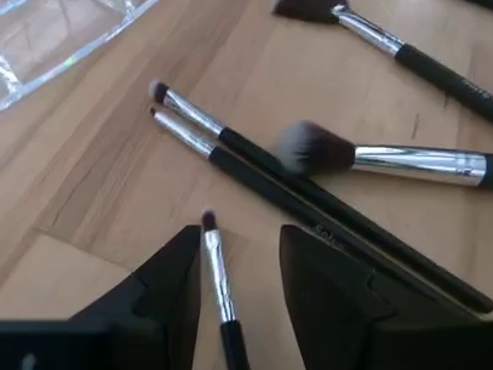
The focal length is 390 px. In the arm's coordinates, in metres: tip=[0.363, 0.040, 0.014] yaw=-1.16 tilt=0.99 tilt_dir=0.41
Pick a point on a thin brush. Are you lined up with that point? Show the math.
Thin brush: pixel (218, 277)
Going straight down, the gripper lands at: (238, 275)
Offset right in the image ≈ -0.006 m
Offset up in the image ≈ -0.002 m
Image right, in the arm's axes = (cos(yaw), sin(yaw)) = (cos(-1.16), sin(-1.16)) = (0.399, -0.917)
Image up, in the arm's axes = (-sin(yaw), cos(yaw)) = (0.917, 0.399)
Move = offset right × image right + offset up × image up = -0.006 × (0.399, -0.917) + (-0.002) × (0.917, 0.399) = (-0.004, 0.005) m
New position = tip + move = (0.363, 0.040) + (-0.004, 0.005) = (0.359, 0.045) m
Length of the move = √((-0.004)² + 0.005²) = 0.006 m
Lined up (within 0.02 m)? 0.006 < 0.02, so yes
